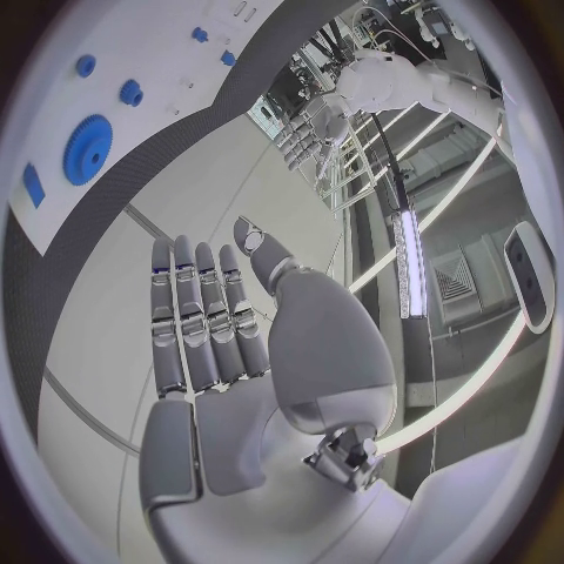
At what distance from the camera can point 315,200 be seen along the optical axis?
139.6 cm

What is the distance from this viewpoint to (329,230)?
1.47 m

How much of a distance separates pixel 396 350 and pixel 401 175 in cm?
195.9

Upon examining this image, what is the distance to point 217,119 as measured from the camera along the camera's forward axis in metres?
0.38

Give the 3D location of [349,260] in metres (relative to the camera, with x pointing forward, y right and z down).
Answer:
(2.445, 1.194, -0.287)

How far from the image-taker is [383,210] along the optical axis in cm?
249.6

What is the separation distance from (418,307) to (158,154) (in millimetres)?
870

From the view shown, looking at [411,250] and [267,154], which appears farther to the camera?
[267,154]

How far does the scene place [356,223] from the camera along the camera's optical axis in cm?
287.1

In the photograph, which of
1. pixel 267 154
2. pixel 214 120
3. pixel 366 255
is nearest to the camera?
pixel 214 120

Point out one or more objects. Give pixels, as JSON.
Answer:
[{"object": "gear", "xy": [88, 147]}]

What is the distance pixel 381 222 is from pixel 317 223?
197.6cm

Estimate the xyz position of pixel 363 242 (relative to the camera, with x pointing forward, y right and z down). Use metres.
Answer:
(2.691, 1.629, -0.593)

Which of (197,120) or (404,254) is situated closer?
(197,120)

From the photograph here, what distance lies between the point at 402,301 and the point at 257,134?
53.35 inches

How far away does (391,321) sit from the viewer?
1.93 metres

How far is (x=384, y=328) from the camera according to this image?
1996mm

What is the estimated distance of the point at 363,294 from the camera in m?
2.36
